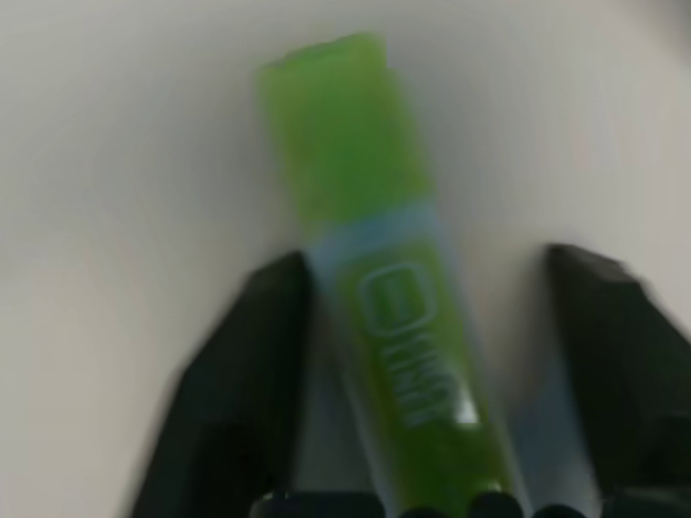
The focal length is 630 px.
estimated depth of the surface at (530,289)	113 mm
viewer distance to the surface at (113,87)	124 mm
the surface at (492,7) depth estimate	118 mm
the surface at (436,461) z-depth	94 mm
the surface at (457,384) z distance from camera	95 mm
